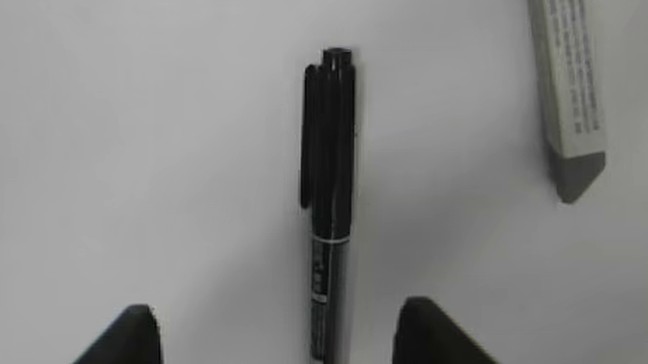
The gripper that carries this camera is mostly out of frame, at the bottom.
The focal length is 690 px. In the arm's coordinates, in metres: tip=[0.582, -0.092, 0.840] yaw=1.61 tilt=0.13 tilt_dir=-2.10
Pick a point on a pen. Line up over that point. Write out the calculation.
Pen: at (328, 128)
Going straight down, the gripper lands at: (301, 220)
Error right in the picture: about 0.006 m
Error up in the picture: about 0.027 m
Picture right, in the arm's axes = (cos(yaw), sin(yaw)) = (cos(1.61), sin(1.61)) = (-0.039, 0.999)
Picture up, in the arm's axes = (-sin(yaw), cos(yaw)) = (-0.999, -0.039)
Move = error right * picture right + error up * picture up = 0.006 * (-0.039, 0.999) + 0.027 * (-0.999, -0.039) = (-0.027, 0.005) m
Target = tip + move = (0.582, -0.092) + (-0.027, 0.005) = (0.555, -0.087) m
Distance to move = sqrt((-0.027)^2 + 0.005^2) = 0.027 m
Lined up before the move (within 0.02 m)? 0.027 >= 0.02, so no
